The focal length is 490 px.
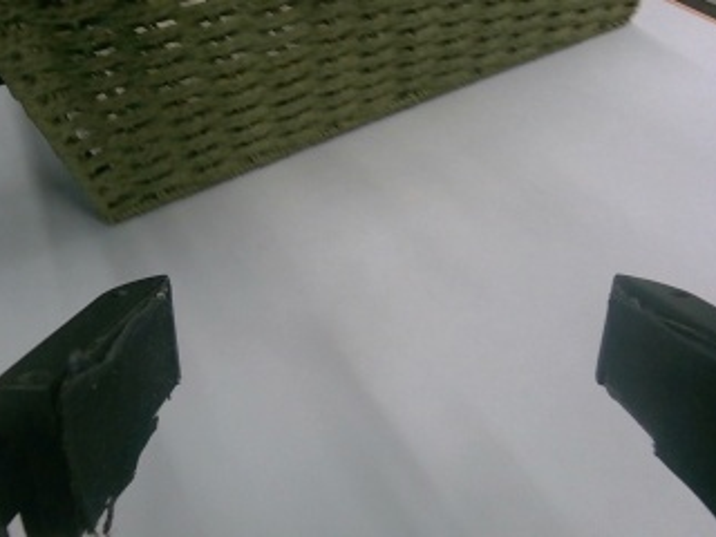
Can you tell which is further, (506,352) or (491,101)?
(491,101)

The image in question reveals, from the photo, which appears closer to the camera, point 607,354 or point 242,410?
point 607,354

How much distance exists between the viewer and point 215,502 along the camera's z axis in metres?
0.18

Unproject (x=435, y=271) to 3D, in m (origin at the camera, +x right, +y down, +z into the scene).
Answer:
(0.037, 0.002, 0.233)

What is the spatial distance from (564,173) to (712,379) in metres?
0.22

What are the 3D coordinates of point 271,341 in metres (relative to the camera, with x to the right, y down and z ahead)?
(-0.038, 0.032, 0.215)

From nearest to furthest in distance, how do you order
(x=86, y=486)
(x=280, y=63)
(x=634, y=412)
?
(x=86, y=486)
(x=634, y=412)
(x=280, y=63)

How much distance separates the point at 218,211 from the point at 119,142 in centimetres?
5.9

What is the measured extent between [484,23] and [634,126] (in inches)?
4.20

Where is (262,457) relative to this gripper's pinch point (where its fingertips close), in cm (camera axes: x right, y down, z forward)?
(-4.3, 6.7, 7.4)

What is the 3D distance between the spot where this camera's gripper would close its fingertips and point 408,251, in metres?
0.13

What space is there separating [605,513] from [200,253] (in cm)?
20.4

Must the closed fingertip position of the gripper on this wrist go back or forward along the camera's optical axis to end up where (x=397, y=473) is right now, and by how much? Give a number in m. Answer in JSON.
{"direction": "forward", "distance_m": 0.069}

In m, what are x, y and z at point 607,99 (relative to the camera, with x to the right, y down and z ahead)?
(0.154, -0.105, 0.303)

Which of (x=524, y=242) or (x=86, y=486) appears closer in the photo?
(x=86, y=486)

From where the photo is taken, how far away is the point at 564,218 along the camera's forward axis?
24.9 cm

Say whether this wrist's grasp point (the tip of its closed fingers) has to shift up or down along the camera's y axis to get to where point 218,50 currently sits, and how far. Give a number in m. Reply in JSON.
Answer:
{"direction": "up", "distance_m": 0.104}

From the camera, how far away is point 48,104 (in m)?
0.20

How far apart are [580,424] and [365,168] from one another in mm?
166

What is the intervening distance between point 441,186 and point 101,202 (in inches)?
6.94

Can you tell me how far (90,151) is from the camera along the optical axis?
22.1 centimetres

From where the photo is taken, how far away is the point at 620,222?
246mm

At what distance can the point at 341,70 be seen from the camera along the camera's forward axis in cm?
25.5

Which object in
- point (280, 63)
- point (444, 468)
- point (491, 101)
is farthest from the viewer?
point (491, 101)

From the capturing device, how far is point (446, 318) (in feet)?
0.72

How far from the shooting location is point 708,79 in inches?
12.21

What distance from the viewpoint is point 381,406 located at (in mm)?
196
